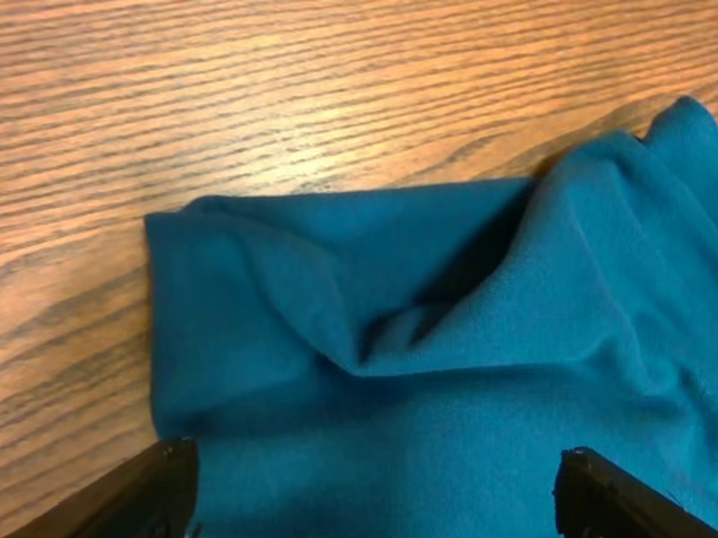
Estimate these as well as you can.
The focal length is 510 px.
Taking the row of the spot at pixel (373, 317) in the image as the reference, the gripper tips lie below it.
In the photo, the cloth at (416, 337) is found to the right of the gripper.
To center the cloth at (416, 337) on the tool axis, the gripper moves 0.013m right and 0.024m down.
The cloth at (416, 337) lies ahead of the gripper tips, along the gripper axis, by 0.083m.
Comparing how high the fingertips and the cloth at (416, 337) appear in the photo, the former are lower.
